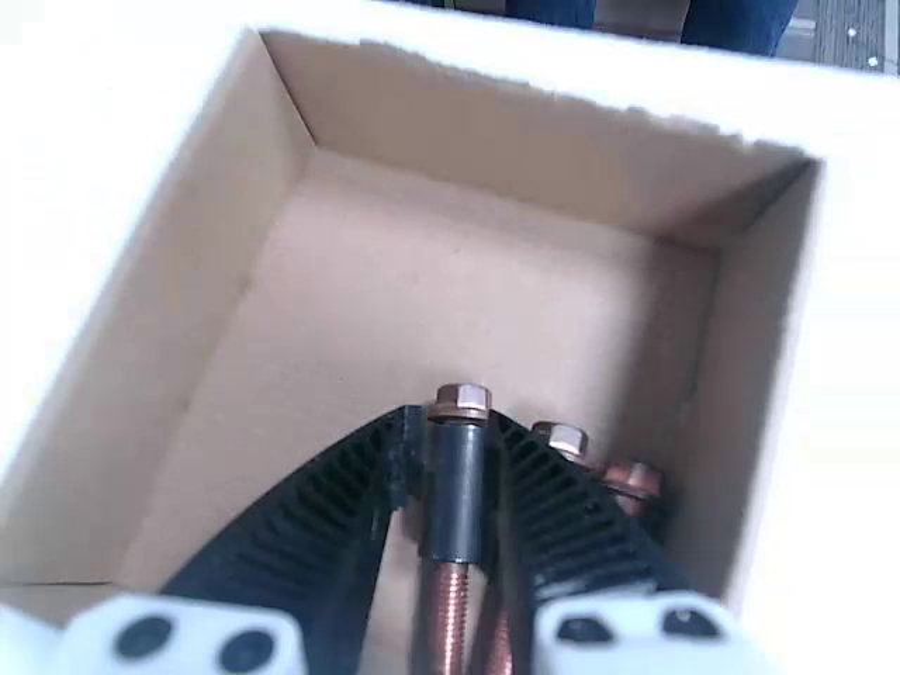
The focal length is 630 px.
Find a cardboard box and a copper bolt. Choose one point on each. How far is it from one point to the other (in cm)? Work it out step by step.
Cardboard box: at (464, 127), depth ≈ 18.1 cm
Copper bolt: at (460, 402), depth ≈ 14.8 cm
Difference in the image plane ≈ 7.5 cm
Depth difference = 18.1 − 14.8 = 3.3 cm
Distance = √(difference in the image plane² + depth difference²) = √(7.5² + 3.3²) = 8.2 cm
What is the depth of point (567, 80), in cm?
15.7
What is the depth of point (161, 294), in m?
0.17
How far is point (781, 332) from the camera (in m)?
0.14
